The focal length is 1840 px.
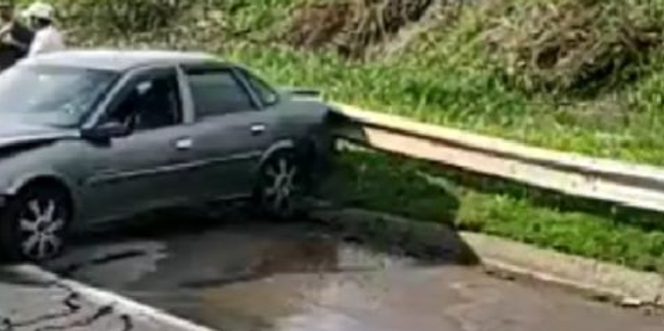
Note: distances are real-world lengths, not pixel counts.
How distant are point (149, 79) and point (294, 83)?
5017 millimetres

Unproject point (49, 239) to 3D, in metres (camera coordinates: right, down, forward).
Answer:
(-1.80, 0.47, 11.70)

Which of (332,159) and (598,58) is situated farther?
(598,58)

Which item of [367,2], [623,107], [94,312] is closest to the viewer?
[94,312]

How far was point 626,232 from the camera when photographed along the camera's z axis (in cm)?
1130

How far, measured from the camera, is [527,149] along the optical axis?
12359 mm

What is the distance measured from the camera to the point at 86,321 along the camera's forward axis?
10020 millimetres

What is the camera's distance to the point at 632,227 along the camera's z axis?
11.4 m

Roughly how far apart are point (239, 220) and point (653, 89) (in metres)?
4.56

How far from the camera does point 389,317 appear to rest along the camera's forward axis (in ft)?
33.2

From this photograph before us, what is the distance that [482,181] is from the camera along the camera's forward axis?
12.9 metres

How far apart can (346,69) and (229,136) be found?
5.46 m

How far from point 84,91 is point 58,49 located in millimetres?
3127

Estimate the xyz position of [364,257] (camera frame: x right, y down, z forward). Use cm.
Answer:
(21, 59, 1194)

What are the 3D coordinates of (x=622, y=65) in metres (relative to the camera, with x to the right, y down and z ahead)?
(2.58, -0.90, 16.54)

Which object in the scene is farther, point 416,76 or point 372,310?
point 416,76

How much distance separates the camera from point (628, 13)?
16.9m

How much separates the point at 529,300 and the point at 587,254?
73 cm

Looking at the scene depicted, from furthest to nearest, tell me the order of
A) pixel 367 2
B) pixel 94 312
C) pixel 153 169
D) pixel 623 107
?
pixel 367 2, pixel 623 107, pixel 153 169, pixel 94 312

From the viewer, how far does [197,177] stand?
1266cm

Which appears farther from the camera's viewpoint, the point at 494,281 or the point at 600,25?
the point at 600,25

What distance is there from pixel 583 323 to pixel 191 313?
2.13m

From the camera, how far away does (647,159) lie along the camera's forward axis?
12986 millimetres
